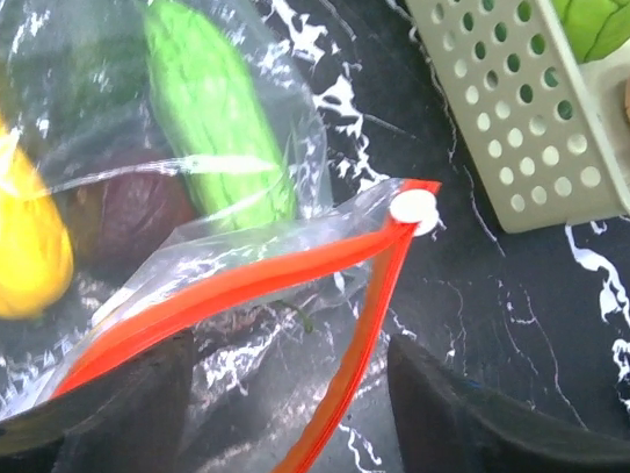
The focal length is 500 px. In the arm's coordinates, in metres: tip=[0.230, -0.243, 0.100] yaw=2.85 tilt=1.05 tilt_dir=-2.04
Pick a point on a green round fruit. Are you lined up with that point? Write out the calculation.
Green round fruit: at (603, 26)
Where the gripper would land if lowered vertically: (236, 349)
Offset right in the picture ≈ 0.174 m
Offset up in the picture ≈ 0.162 m
Picture right, in the arm's axes = (cos(yaw), sin(yaw)) = (cos(2.85), sin(2.85)) = (-0.958, 0.287)
Picture up, in the arm's axes = (-sin(yaw), cos(yaw)) = (-0.287, -0.958)
Move = offset right × picture right + offset up × picture up = 0.174 × (-0.958, 0.287) + 0.162 × (-0.287, -0.958) = (-0.213, -0.105) m
Target = tip + move = (0.230, -0.243) + (-0.213, -0.105) = (0.017, -0.348) m
Distance to move = √((-0.213)² + (-0.105)²) = 0.237 m
Lined up (within 0.02 m)? 0.237 ≥ 0.02, so no
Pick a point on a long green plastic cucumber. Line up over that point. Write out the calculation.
Long green plastic cucumber: at (208, 107)
Where the gripper would land if lowered vertically: (236, 349)
Offset right in the picture ≈ -0.021 m
Offset up in the picture ≈ 0.093 m
Picture right, in the arm's axes = (cos(yaw), sin(yaw)) = (cos(2.85), sin(2.85)) = (-0.958, 0.287)
Picture up, in the arm's axes = (-sin(yaw), cos(yaw)) = (-0.287, -0.958)
Move = offset right × picture right + offset up × picture up = -0.021 × (-0.958, 0.287) + 0.093 × (-0.287, -0.958) = (-0.007, -0.095) m
Target = tip + move = (0.230, -0.243) + (-0.007, -0.095) = (0.223, -0.338) m
Distance to move = √((-0.007)² + (-0.095)²) = 0.095 m
Lined up before moving (within 0.02 m)? 0.095 ≥ 0.02, so no
